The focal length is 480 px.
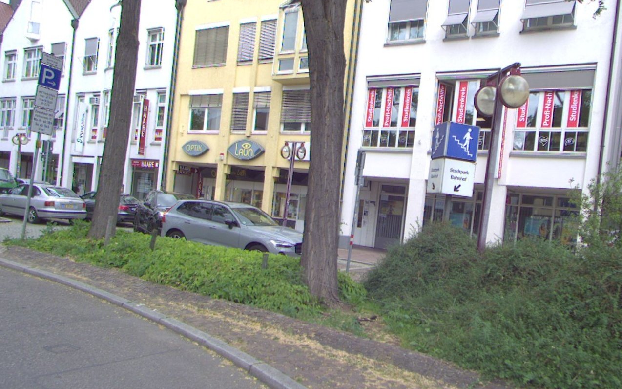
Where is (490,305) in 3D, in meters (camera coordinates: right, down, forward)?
(2.17, 1.29, 5.58)

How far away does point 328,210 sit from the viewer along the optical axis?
726 centimetres

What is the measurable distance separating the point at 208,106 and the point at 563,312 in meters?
23.3

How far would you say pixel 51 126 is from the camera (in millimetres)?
10946

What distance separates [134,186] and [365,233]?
718 inches

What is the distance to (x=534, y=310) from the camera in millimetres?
4899

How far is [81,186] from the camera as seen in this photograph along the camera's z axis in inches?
1462

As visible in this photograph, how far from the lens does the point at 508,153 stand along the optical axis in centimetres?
1655

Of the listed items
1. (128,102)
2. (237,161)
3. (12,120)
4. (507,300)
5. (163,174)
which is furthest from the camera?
(12,120)

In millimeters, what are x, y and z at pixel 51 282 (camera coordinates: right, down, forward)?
(-4001, 1334, 7905)

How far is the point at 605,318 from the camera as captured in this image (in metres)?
4.37

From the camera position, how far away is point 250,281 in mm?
7102

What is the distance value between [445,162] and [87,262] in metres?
7.06

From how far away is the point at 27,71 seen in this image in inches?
1487

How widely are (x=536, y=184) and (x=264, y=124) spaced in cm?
1589

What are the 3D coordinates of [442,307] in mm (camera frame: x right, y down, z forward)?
(1840, 1518, 6522)

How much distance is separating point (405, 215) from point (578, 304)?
1685cm

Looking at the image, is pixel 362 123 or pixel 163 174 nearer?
pixel 362 123

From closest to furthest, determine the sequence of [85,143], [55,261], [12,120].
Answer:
[55,261] < [85,143] < [12,120]

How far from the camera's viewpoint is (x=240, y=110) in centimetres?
2496

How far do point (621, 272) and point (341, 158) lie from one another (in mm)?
4101

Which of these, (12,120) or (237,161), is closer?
(237,161)

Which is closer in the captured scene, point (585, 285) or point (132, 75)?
point (585, 285)
